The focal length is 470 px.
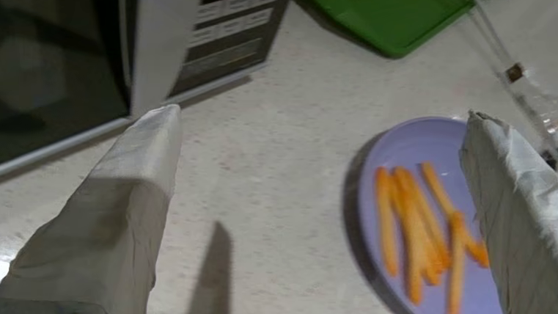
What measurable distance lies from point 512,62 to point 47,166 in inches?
18.26

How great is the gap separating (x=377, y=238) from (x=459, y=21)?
300 millimetres

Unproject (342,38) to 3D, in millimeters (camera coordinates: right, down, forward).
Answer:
(61, -114, 450)

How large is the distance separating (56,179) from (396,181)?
0.25 meters

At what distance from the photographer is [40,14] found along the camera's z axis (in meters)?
0.20

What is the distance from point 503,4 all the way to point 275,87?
0.33 meters

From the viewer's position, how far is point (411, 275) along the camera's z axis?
1.092ft

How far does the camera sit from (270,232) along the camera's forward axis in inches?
12.91

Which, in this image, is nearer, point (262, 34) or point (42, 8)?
point (42, 8)

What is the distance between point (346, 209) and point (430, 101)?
0.508ft

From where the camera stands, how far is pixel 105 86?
265 millimetres

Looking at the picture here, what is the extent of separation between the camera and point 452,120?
15.90 inches

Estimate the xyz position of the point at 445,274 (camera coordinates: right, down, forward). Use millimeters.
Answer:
(124, 87, 349)

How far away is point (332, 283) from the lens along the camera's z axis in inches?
12.65

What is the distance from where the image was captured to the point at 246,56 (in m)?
0.32

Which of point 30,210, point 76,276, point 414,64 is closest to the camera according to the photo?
point 76,276

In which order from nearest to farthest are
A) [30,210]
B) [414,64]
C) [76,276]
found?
[76,276]
[30,210]
[414,64]

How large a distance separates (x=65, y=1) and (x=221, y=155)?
0.547 feet

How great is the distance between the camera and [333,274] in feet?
1.07

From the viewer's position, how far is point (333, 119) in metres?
0.40

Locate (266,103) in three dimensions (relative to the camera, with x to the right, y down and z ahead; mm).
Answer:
(-10, -44, 385)

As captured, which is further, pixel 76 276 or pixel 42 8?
pixel 42 8
